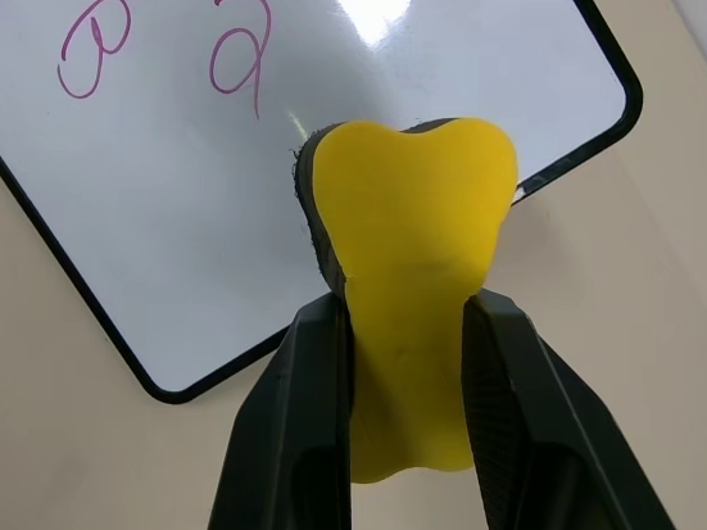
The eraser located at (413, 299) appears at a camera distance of 8.6 cm.
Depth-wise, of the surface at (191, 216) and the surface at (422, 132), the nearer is the surface at (422, 132).
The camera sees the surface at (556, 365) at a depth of 7.2 cm.
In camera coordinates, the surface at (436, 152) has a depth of 8.7 cm.
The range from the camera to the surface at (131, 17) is 16.8 cm.
